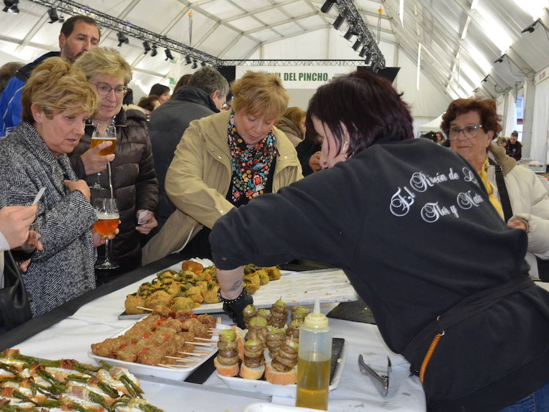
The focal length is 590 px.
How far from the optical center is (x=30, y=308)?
2.40 metres

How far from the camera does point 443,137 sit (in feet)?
22.9

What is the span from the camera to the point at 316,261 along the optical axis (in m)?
1.61

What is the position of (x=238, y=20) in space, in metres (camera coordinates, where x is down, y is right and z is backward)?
(-7.45, -1.50, -24.12)

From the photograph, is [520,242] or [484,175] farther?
[484,175]

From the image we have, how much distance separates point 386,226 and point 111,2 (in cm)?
1664

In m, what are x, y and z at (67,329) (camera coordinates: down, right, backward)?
(0.46, -0.77, -2.15)

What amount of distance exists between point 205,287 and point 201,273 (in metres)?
0.28

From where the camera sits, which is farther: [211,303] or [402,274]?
[211,303]

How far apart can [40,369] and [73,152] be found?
1684mm

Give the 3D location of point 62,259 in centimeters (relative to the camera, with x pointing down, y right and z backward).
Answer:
(24, -96, -259)

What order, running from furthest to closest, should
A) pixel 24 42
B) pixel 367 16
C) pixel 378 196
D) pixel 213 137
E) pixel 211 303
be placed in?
pixel 367 16, pixel 24 42, pixel 213 137, pixel 211 303, pixel 378 196

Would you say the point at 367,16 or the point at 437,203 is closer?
the point at 437,203

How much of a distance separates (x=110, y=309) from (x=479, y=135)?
8.33 feet

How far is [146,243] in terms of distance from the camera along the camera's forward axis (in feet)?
12.3

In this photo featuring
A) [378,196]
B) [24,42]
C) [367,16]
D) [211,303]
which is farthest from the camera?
[367,16]

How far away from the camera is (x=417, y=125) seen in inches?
1072

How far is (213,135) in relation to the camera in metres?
3.50

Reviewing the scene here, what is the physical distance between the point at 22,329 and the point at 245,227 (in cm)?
99

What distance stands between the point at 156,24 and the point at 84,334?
1883 cm

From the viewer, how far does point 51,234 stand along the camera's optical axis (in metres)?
2.37

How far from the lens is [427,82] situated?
2980 cm

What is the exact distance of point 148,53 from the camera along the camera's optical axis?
21.4m
